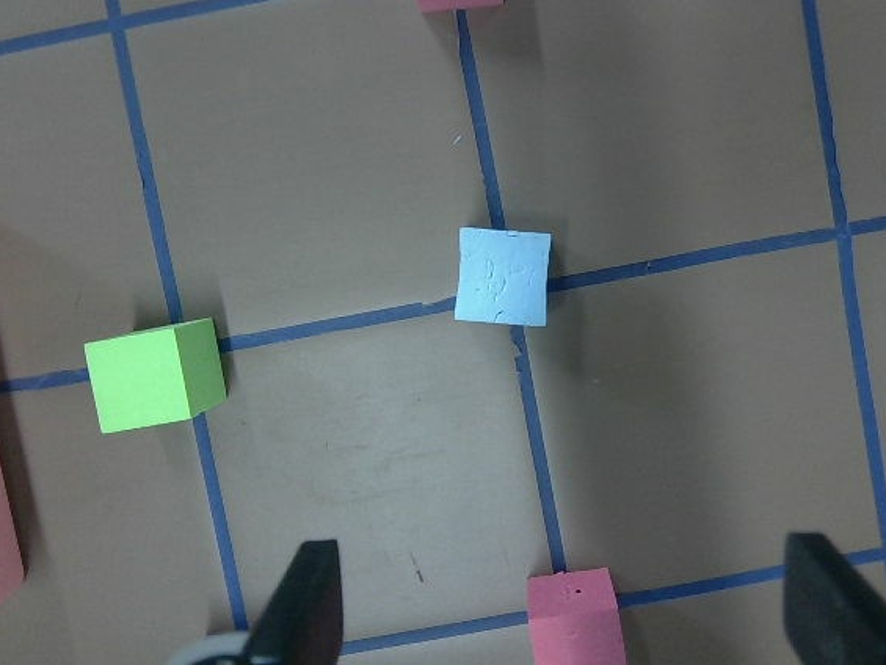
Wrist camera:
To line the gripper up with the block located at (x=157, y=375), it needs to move 237 millimetres left.
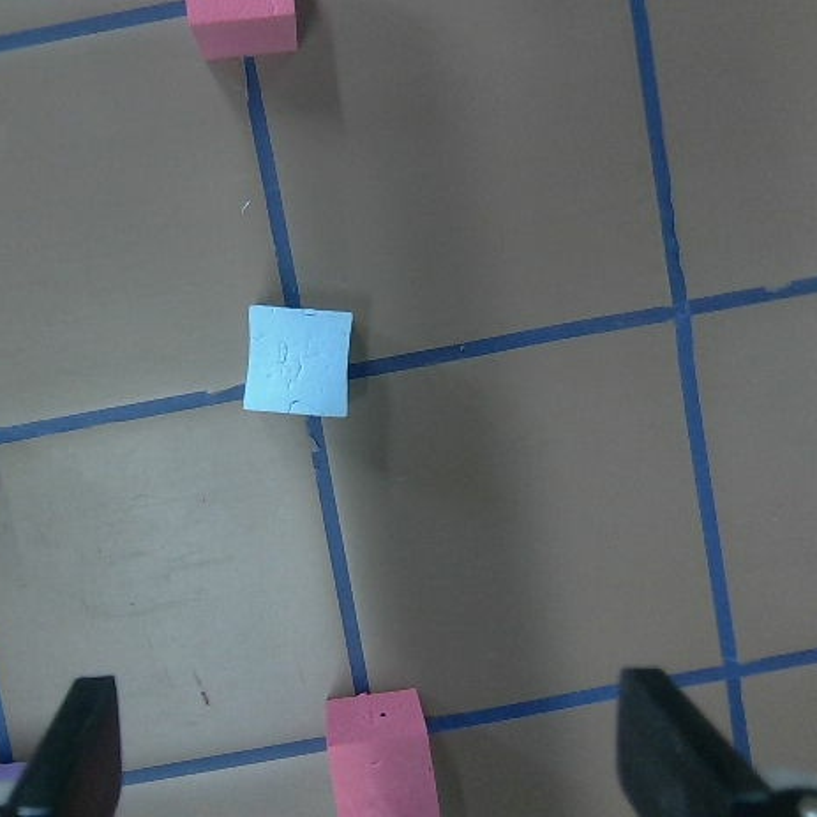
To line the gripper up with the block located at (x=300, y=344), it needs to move 14 millimetres left.
